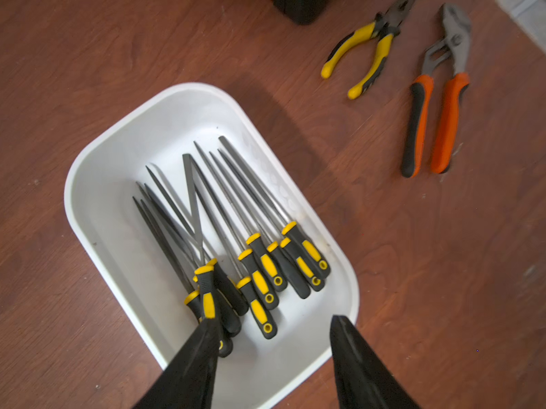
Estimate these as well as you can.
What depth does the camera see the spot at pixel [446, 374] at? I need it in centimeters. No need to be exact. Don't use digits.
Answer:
twenty-five centimetres
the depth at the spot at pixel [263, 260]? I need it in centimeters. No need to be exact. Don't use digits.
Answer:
twenty-three centimetres
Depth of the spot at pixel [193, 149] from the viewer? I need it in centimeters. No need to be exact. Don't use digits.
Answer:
twenty-five centimetres
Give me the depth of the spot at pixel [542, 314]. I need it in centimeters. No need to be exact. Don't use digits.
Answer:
twenty-six centimetres
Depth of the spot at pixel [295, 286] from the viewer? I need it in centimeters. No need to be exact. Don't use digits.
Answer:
twenty-three centimetres
